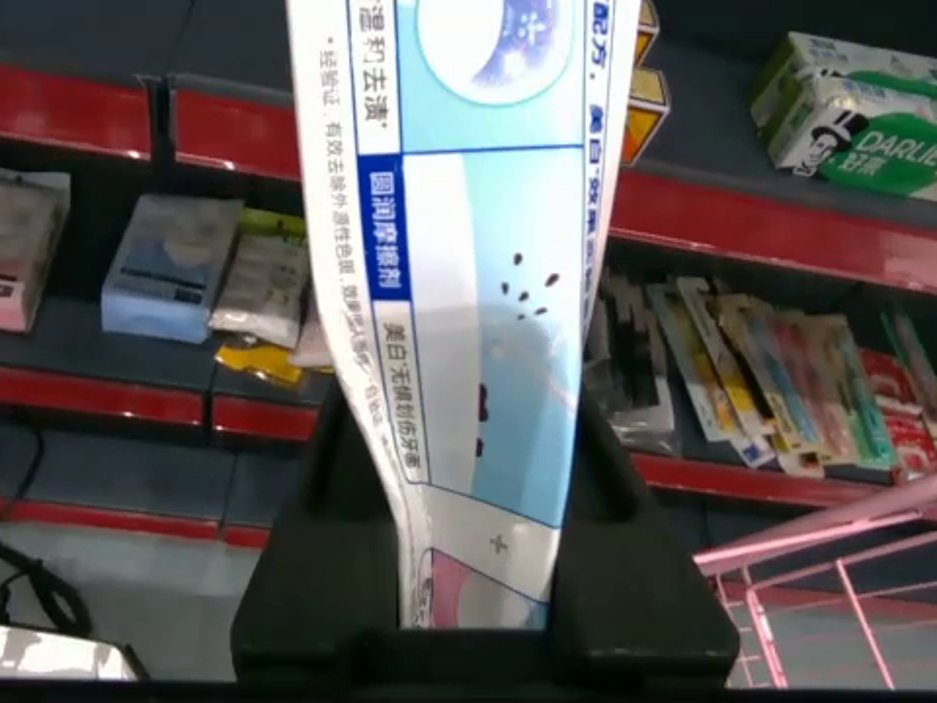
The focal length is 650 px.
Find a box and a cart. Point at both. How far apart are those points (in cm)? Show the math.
Box: at (651, 96), depth ≈ 36.5 cm
Cart: at (840, 631), depth ≈ 125.2 cm
Offset in the image plane ≈ 101.2 cm
Depth offset = 125.2 - 36.5 = 88.7 cm
Total distance = sqrt(offset in the image plane^2 + depth offset^2) = sqrt(101.2^2 + 88.7^2) = 134.6 cm
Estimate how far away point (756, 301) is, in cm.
90.9
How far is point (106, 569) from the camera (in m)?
1.11
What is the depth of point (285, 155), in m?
0.39
